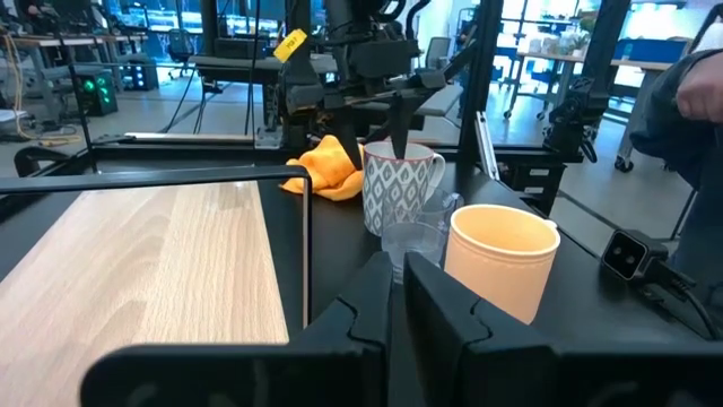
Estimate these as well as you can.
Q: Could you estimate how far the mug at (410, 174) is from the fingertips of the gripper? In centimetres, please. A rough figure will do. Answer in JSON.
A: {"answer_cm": 31}
